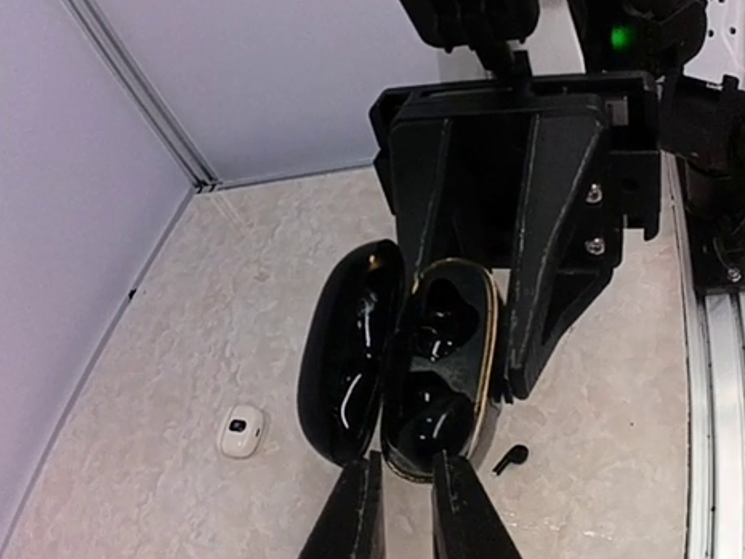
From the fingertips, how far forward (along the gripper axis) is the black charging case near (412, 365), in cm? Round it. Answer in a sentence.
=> In the gripper's forward direction, the gap from the tips to the black charging case near (412, 365) measures 3 cm.
